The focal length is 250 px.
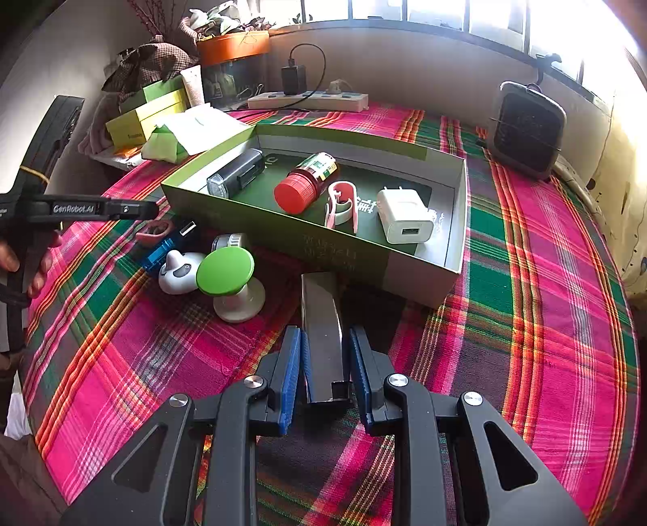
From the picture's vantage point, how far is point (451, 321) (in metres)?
0.132

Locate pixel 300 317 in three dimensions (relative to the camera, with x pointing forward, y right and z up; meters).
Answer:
(0.139, -0.012, -0.026)

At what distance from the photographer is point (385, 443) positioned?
0.308ft

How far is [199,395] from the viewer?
4.32 inches

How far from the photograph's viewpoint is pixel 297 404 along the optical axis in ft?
0.357

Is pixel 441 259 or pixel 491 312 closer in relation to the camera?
pixel 491 312

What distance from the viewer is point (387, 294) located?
0.146 m

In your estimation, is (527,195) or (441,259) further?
(527,195)

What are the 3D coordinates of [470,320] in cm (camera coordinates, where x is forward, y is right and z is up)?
(13.0, 9.0, -3.0)

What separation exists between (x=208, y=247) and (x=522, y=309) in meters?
0.237

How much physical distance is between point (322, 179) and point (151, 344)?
0.174 m

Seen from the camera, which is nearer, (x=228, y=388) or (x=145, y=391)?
(x=228, y=388)

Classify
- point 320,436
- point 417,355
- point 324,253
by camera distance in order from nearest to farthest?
point 320,436, point 417,355, point 324,253

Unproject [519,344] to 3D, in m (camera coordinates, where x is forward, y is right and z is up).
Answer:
(0.116, 0.125, -0.046)

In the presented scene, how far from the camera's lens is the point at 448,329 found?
0.129m

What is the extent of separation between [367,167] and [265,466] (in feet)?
0.847

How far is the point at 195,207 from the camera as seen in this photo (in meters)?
0.179

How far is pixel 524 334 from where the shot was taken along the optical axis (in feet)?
0.391

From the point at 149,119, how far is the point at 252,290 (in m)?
0.575

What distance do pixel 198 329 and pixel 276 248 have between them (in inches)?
2.92

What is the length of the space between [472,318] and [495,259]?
0.064 m

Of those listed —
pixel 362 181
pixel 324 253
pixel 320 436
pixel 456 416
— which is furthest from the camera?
pixel 362 181

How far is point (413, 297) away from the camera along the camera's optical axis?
13.7cm
